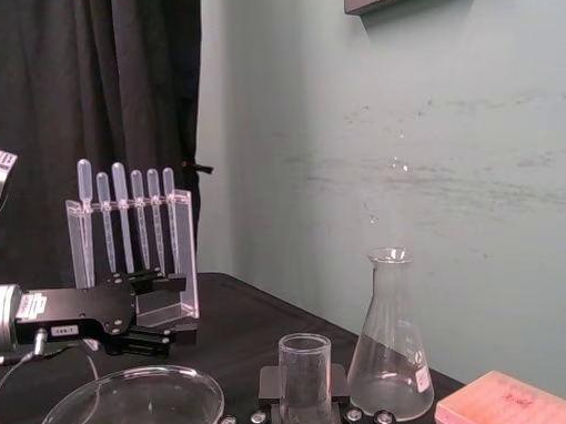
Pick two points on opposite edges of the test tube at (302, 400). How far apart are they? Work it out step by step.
Real size ≈ 1.7 cm
Opposite edges: (280, 401), (331, 400)
Size in the image = sqrt((331 - 280)^2 + (401 - 400)^2) = 51 px
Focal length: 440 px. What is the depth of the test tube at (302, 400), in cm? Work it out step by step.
Distance = focal length * real size / size in the image = 440 * 1.7 / 51 = 14.7 cm
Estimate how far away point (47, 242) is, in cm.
116.2
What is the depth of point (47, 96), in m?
1.088
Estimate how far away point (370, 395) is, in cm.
41.1
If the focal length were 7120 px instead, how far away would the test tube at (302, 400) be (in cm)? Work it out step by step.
Distance = focal length * real size / size in the image = 7120 * 1.7 / 51 = 237.3 cm
